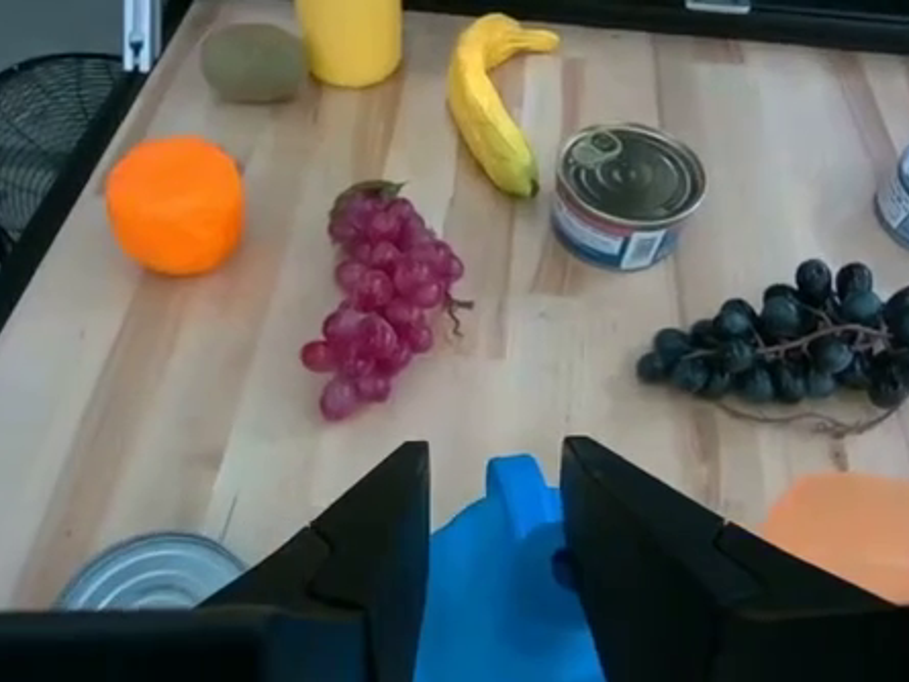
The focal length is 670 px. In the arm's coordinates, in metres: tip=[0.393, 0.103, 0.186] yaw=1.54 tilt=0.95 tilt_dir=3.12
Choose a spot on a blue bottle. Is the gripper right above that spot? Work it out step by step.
Blue bottle: at (505, 676)
Going straight down, the gripper lands at: (506, 499)
Offset right in the picture ≈ 0.000 m
Offset up in the picture ≈ -0.027 m
Picture right, in the arm's axes = (cos(yaw), sin(yaw)) = (cos(1.54), sin(1.54)) = (0.031, 1.000)
Picture up, in the arm's axes = (-sin(yaw), cos(yaw)) = (-1.000, 0.031)
Move = offset right · picture right + offset up · picture up = 0.000 · (0.031, 1.000) + (-0.027) · (-1.000, 0.031) = (0.027, -0.001) m
Target = tip + move = (0.393, 0.103) + (0.027, -0.001) = (0.420, 0.102) m
Distance to move = √(0.027² + (-0.001)²) = 0.027 m
Lined up (within 0.02 m)? 0.027 ≥ 0.02, so no
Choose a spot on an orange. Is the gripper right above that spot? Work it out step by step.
Orange: at (174, 197)
Going straight down, the gripper lands at: (506, 499)
Offset right in the picture ≈ -0.154 m
Offset up in the picture ≈ 0.217 m
Picture right, in the arm's axes = (cos(yaw), sin(yaw)) = (cos(1.54), sin(1.54)) = (0.031, 1.000)
Picture up, in the arm's axes = (-sin(yaw), cos(yaw)) = (-1.000, 0.031)
Move = offset right · picture right + offset up · picture up = -0.154 · (0.031, 1.000) + 0.217 · (-1.000, 0.031) = (-0.222, -0.147) m
Target = tip + move = (0.393, 0.103) + (-0.222, -0.147) = (0.171, -0.044) m
Distance to move = √((-0.222)² + (-0.147)²) = 0.266 m
Lined up (within 0.02 m)? 0.266 ≥ 0.02, so no
